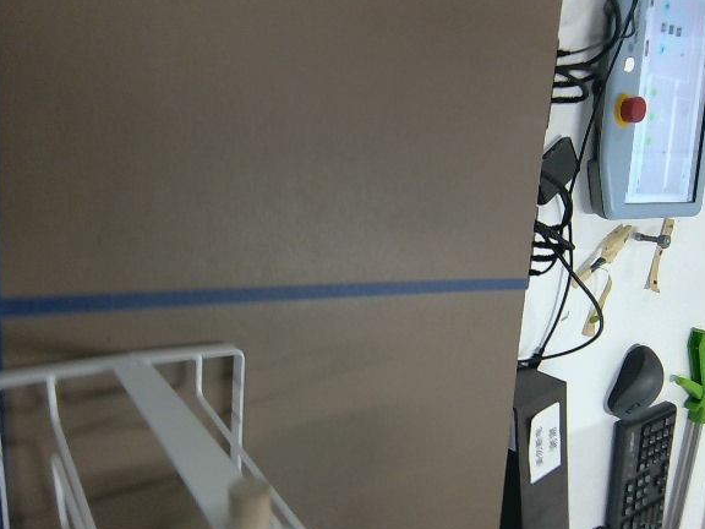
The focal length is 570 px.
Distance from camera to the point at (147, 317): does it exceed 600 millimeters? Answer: Nope
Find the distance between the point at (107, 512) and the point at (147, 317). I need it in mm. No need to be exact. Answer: 116
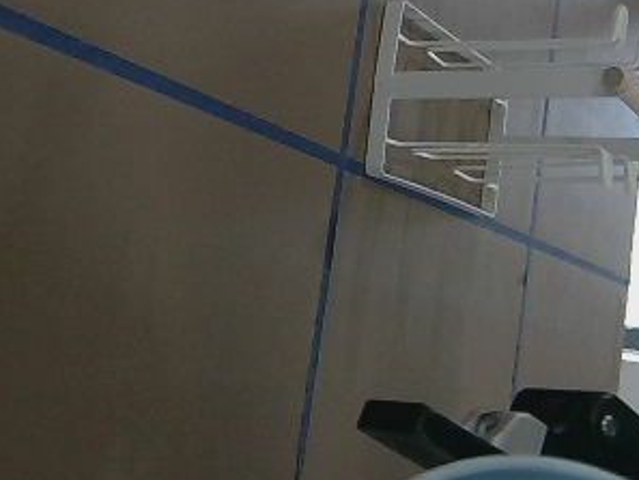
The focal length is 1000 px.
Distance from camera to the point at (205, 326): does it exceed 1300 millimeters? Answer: Nope
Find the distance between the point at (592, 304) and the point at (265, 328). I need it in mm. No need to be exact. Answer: 718
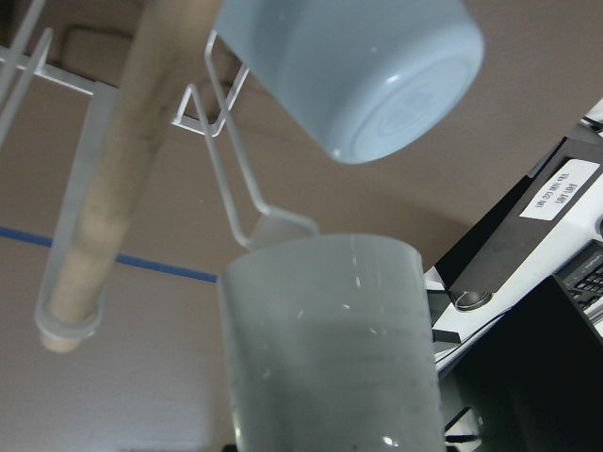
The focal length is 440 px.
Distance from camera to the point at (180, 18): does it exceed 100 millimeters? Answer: Nope
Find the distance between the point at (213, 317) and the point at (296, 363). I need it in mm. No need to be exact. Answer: 348
